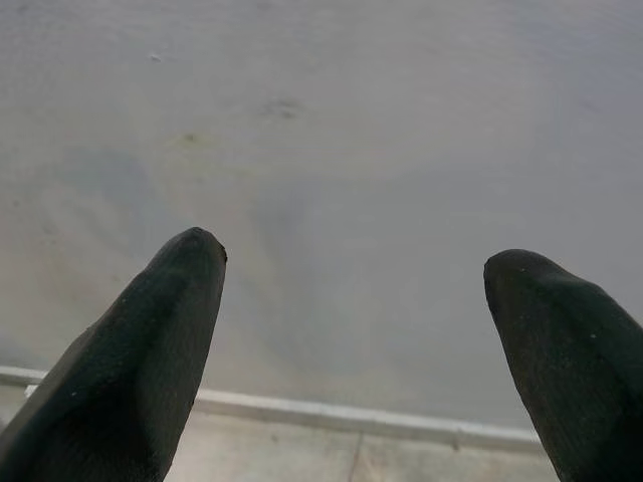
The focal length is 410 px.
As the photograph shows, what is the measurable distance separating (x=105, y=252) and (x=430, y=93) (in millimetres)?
367

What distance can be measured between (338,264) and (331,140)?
0.146 m

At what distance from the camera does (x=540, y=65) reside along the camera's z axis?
231mm

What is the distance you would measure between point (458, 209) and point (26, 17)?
318 millimetres

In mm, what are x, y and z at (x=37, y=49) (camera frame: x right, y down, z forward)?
(-185, -124, 264)

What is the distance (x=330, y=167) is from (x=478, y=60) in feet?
0.400

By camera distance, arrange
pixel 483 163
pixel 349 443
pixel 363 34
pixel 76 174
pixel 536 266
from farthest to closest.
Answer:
pixel 349 443 → pixel 76 174 → pixel 483 163 → pixel 363 34 → pixel 536 266

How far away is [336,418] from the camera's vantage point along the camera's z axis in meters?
0.774

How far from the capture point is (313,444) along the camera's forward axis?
78.7 cm

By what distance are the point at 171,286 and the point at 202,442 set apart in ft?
2.787

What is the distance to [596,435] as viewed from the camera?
0.063m

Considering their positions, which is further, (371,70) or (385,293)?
(385,293)

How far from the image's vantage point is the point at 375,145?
0.286 meters

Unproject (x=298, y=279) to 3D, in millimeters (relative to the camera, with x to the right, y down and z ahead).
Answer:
(-24, 42, 427)

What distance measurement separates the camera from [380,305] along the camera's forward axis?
0.447 m

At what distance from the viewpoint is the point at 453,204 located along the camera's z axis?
12.53 inches

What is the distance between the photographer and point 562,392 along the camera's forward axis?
7.0cm

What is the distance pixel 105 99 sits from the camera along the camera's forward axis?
0.285 meters

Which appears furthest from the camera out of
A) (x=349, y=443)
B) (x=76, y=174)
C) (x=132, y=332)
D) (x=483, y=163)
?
(x=349, y=443)

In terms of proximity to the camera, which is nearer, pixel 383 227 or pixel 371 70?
pixel 371 70

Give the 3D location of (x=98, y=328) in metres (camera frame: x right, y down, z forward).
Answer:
(-0.034, 0.014, 0.062)

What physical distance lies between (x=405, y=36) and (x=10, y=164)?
1.118 feet

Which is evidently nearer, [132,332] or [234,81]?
[132,332]
